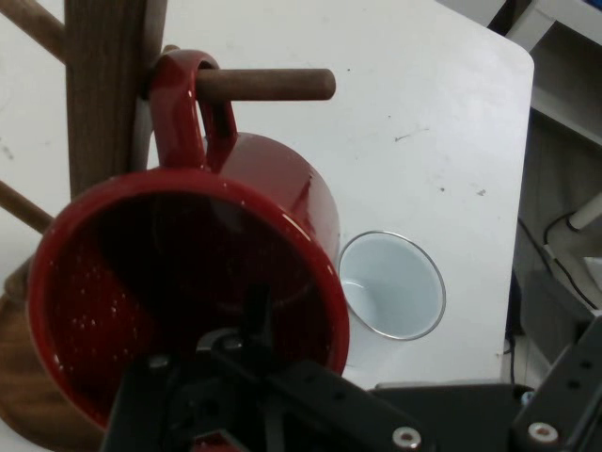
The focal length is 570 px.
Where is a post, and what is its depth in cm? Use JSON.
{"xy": [104, 93], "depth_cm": 17.5}
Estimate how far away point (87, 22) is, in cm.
15.7
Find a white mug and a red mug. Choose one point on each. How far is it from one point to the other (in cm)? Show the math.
White mug: at (389, 282), depth ≈ 46.2 cm
Red mug: at (188, 282), depth ≈ 24.6 cm
Gap in the image plane ≈ 12.3 cm
Depth gap = 46.2 − 24.6 = 21.6 cm
Total distance = √(gap in the image plane² + depth gap²) = √(12.3² + 21.6²) = 24.9 cm
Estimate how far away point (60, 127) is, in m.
0.47
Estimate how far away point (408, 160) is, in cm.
58.9
